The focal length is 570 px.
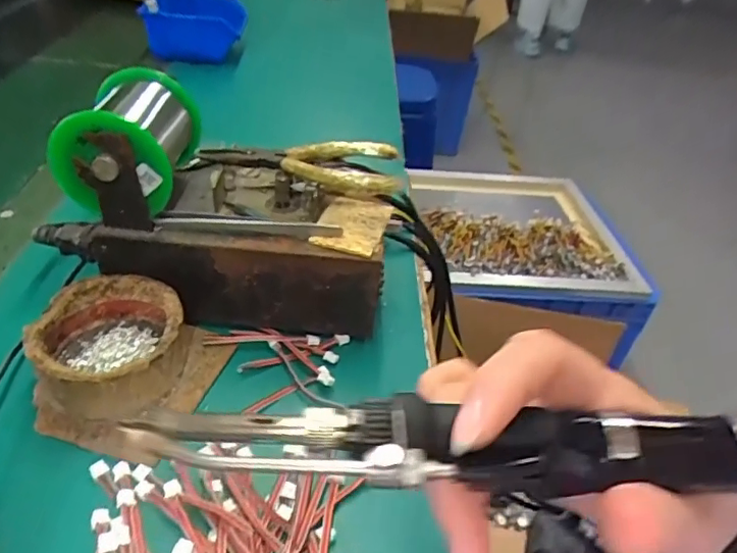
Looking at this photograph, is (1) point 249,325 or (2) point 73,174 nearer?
(2) point 73,174

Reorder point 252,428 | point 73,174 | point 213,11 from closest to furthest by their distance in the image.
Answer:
point 252,428 < point 73,174 < point 213,11

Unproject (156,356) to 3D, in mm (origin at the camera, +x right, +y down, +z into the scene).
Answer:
(-116, 44, 307)

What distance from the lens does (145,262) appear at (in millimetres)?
347

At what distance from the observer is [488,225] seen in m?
1.210

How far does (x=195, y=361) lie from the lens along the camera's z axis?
35.0cm

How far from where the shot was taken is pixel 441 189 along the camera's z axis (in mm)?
1352

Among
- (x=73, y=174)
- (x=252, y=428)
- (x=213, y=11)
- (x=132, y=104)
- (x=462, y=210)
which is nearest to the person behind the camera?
(x=252, y=428)

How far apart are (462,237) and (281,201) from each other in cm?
80.8

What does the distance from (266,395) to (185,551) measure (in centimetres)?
10.2

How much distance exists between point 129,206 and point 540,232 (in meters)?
1.016

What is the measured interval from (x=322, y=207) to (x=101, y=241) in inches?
5.52

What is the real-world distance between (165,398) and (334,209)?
156 millimetres

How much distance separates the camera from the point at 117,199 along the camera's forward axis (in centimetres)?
32.8

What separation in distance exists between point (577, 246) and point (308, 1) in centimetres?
69.7

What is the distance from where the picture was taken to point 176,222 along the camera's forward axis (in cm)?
34.5

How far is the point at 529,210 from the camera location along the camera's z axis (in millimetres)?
1384

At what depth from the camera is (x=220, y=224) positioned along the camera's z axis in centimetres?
34.7

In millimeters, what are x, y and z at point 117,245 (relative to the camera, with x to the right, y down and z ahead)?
(-153, -19, 340)

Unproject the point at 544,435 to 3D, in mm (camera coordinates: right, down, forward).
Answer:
(50, 45, 169)

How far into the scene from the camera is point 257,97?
99.9cm

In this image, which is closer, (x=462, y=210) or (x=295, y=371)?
(x=295, y=371)

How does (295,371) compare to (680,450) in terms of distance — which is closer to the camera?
(680,450)
